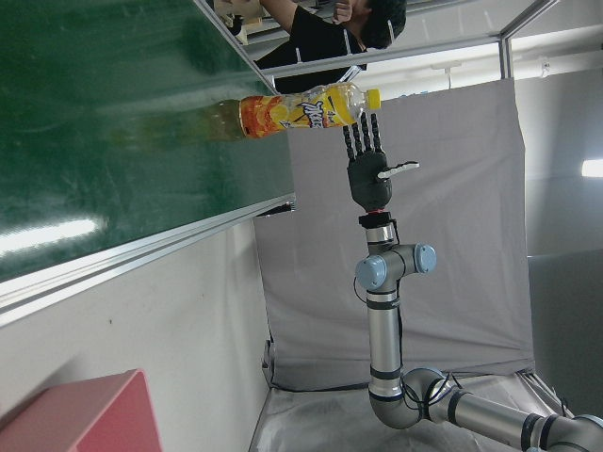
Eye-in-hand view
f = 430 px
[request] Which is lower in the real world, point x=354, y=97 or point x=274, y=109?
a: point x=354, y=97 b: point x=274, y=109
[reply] b
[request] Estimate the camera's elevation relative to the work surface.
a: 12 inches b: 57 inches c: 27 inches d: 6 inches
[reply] d
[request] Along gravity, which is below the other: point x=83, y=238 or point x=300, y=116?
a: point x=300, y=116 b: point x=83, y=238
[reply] b
